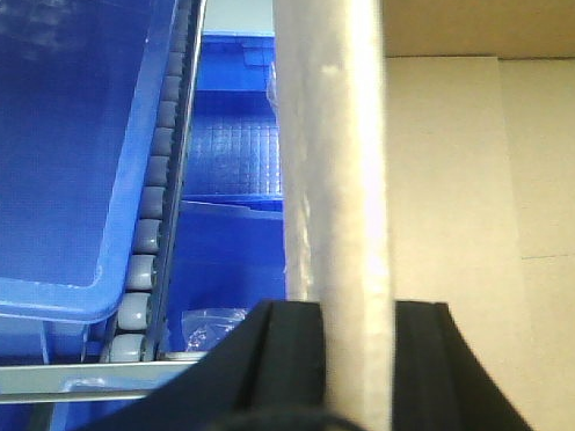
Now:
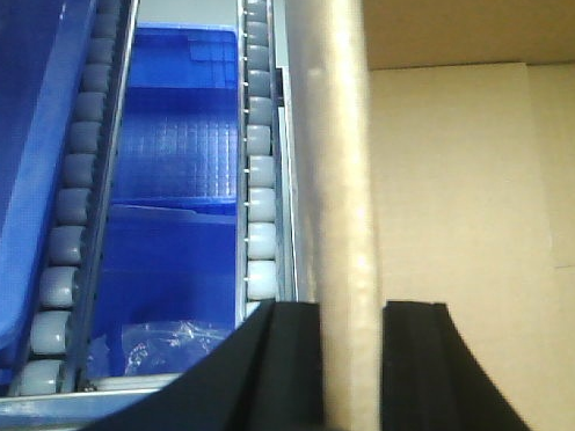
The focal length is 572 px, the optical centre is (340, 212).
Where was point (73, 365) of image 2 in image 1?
[153, 339]
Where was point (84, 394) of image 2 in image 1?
[160, 363]
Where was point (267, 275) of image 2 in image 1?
hidden
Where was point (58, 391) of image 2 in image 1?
[140, 360]
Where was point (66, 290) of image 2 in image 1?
[146, 275]
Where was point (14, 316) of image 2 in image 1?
[116, 294]
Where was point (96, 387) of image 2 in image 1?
[170, 358]
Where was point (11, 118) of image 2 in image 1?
[97, 124]
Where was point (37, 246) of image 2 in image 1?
[132, 236]
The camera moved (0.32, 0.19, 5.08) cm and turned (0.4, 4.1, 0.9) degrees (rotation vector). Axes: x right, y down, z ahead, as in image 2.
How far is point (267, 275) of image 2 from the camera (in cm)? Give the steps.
Same point in image 1: hidden, so can't triangulate
Depth ≈ 44.1 cm
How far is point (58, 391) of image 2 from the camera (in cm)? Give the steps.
Same point in image 1: (140, 360)
Lens distortion: small
Corrected for the turn = (140, 360) rotated by (-0.4, -4.1, -0.9) degrees = (95, 372)
Disparity in x = 95 − 58 = 37 px
Pixels from centre = 95 − 340 = -245 px
Depth = (focal length × move right − pixels from centre × move ahead) / disparity = (572 × 0.32 − (-245) × 5.08) / 37 = (183.04 − (-1244.6)) / 37 = 1427.64 / 37 = 38.6 cm
